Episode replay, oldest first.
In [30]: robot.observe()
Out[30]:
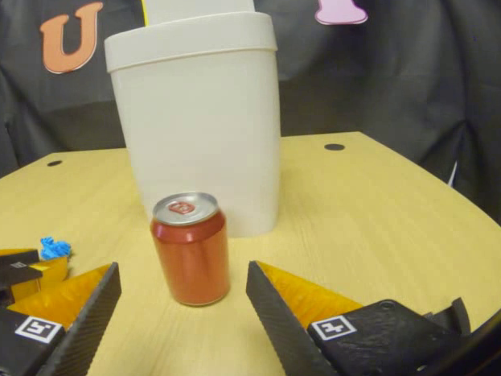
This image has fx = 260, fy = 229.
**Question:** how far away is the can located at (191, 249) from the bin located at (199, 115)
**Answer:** 15.4 centimetres

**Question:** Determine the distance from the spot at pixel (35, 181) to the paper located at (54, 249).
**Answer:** 42.6 centimetres

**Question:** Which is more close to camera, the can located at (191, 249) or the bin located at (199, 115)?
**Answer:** The can

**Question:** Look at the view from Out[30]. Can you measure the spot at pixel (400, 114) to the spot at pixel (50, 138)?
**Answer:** 128.6 centimetres

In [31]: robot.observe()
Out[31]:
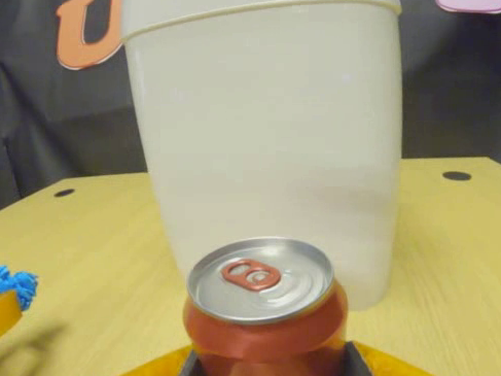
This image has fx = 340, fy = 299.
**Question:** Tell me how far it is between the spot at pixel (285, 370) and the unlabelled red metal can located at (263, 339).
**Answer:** 1.7 centimetres

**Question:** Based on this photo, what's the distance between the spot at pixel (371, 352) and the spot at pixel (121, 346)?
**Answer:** 19.3 centimetres

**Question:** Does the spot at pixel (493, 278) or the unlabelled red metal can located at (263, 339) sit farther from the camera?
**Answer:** The spot at pixel (493, 278)

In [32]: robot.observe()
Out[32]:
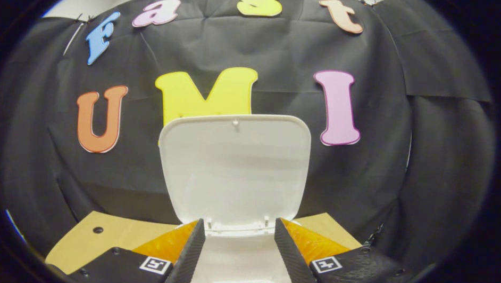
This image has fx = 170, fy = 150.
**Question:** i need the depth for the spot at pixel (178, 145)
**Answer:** 18.4 centimetres

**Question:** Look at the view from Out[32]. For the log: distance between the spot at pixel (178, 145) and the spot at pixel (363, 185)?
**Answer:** 73.5 centimetres

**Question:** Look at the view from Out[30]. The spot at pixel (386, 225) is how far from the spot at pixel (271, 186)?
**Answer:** 17.8 centimetres

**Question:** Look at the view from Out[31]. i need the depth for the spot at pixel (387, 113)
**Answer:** 18.7 centimetres

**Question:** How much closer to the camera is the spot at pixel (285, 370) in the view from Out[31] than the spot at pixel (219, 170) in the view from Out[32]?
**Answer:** 11.0 centimetres

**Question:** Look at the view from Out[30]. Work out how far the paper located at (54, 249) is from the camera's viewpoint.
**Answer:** 24.7 centimetres

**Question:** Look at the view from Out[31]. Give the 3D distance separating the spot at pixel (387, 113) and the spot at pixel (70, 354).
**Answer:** 30.6 centimetres

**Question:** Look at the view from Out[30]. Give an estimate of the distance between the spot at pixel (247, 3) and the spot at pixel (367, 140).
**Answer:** 51.3 centimetres

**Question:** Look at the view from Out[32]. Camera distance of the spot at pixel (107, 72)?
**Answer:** 44.8 centimetres

